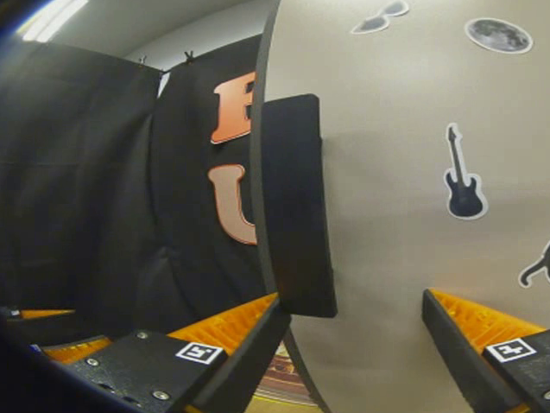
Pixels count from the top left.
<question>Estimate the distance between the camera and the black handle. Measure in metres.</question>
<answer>about 0.127 metres</answer>
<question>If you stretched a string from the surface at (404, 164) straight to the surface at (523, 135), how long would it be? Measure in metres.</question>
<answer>about 0.074 metres</answer>
